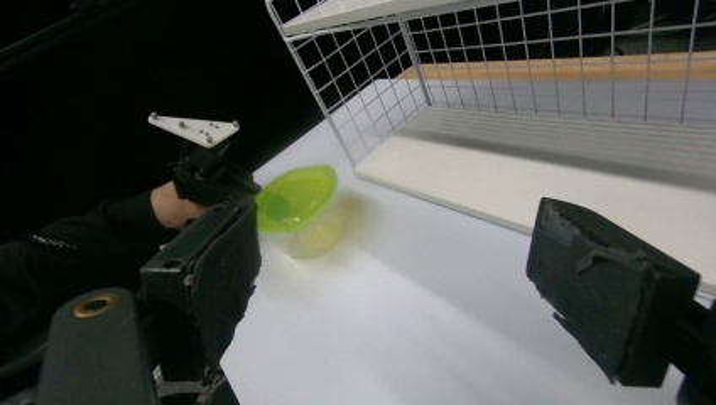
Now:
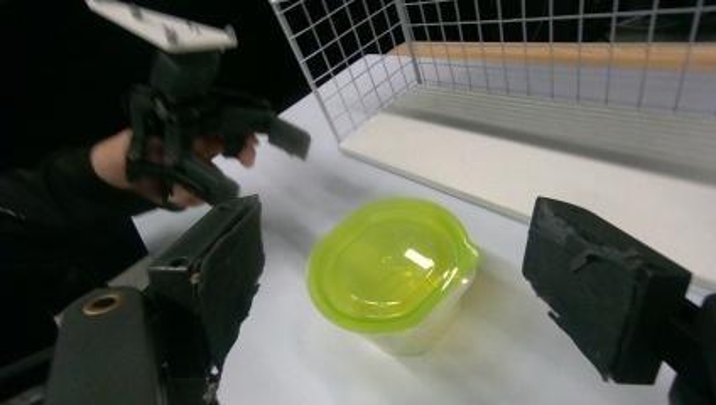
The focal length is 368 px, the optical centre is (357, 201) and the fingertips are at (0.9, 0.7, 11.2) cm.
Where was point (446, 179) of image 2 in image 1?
[459, 198]
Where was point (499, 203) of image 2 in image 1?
[511, 219]
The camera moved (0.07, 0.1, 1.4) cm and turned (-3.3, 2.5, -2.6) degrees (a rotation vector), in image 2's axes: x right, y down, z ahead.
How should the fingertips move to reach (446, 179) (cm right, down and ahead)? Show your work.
In image 1: (459, 198)
Lens distortion: small
Corrected for the turn = (459, 198) rotated by (3.3, -2.5, 2.6) degrees = (443, 181)
Parallax in x = 443 − 446 = -3 px, too small to triangulate
Depth ≈ 34.0 cm
Right of the camera = (x − centre x) × depth ÷ focal length = (446 − 357) × 34.0 ÷ 368 = 8.2 cm
Down from the camera = (y − centre y) × depth ÷ focal length = (179 − 201) × 34.0 ÷ 368 = -2.0 cm
From the fingertips = (right, down, depth) − fingertips = (8.2, -2.0, 34.0) − (0.9, 0.7, 11.2) = (7.3, -2.7, 22.8) cm
If I closed now, would that point be between the fingertips? no
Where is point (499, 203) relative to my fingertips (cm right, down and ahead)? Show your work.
In image 1: (511, 219)
Lens distortion: small
Corrected for the turn = (511, 219) rotated by (3.3, -2.5, 2.6) degrees = (492, 204)
Parallax in x = 492 − 499 = -7 px, too small to triangulate
Depth ≈ 29.7 cm
Right of the camera = (x − centre x) × depth ÷ focal length = (499 − 357) × 29.7 ÷ 368 = 11.5 cm
Down from the camera = (y − centre y) × depth ÷ focal length = (203 − 201) × 29.7 ÷ 368 = 0.2 cm
From the fingertips = (right, down, depth) − fingertips = (11.5, 0.2, 29.7) − (0.9, 0.7, 11.2) = (10.6, -0.5, 18.5) cm
If I closed now, would that point be between the fingertips? no
